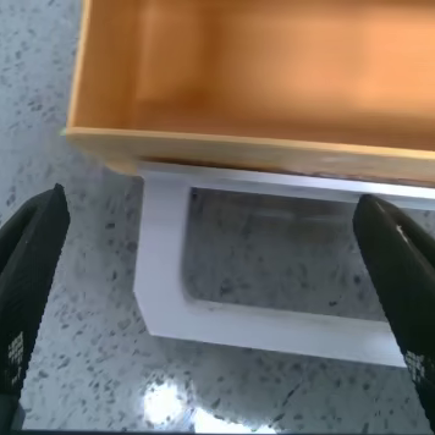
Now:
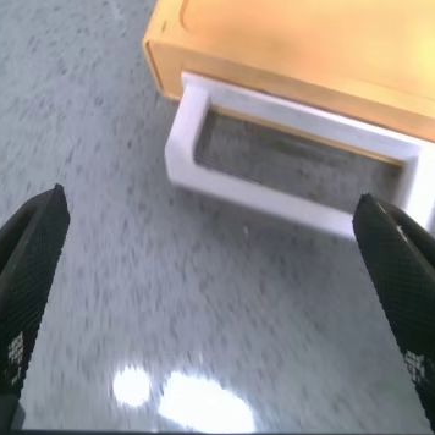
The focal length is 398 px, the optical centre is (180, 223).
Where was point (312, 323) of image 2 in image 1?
hidden
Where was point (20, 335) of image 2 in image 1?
on the gripper
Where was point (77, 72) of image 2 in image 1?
out of view
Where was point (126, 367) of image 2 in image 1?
out of view
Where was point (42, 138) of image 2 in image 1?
out of view
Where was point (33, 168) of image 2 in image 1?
out of view
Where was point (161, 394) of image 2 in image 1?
out of view
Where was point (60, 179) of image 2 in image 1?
hidden
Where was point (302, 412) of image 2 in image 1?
out of view
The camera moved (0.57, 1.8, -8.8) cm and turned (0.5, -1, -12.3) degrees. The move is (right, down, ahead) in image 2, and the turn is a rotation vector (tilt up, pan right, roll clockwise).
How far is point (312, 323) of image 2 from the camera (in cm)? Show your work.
Same point in image 1: hidden, so can't triangulate
Estimated depth: about 24.9 cm
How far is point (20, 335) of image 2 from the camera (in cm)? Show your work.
Same point in image 1: it moves with the camera, so can't triangulate
Estimated depth: about 8.9 cm
